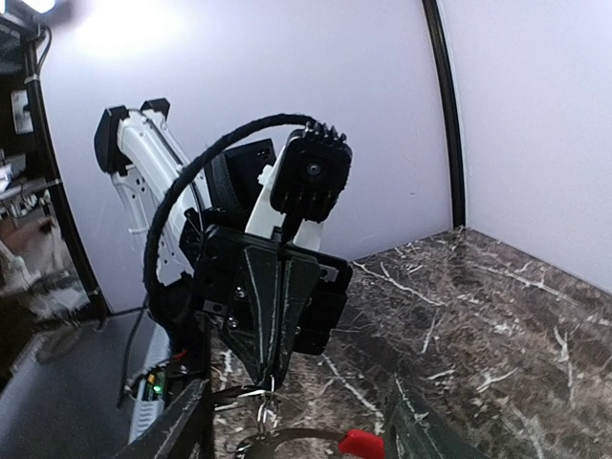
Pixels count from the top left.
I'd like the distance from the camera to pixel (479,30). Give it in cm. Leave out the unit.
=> 59.0
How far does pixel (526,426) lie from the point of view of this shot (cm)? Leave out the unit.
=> 26.8
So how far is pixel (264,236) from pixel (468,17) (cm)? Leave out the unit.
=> 78.6
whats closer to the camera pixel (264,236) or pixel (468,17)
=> pixel (264,236)
